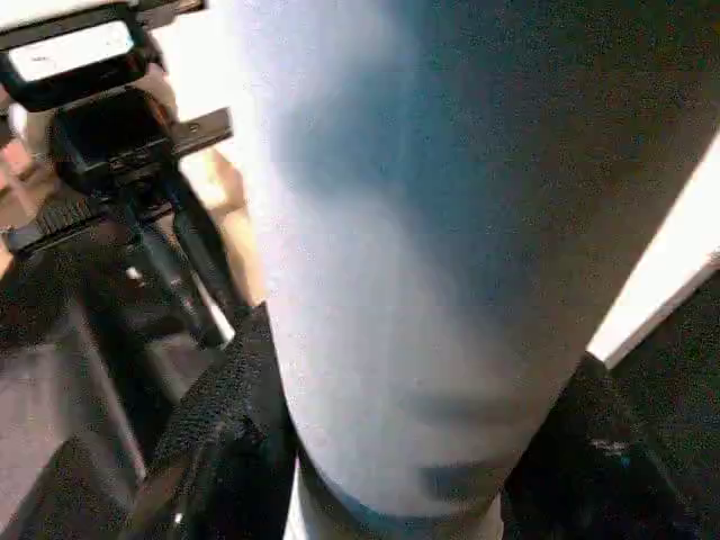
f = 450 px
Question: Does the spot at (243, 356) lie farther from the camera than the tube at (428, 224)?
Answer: Yes.

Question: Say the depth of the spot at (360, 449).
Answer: Approx. 0.067 metres.

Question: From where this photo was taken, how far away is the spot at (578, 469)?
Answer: Approx. 0.067 metres.

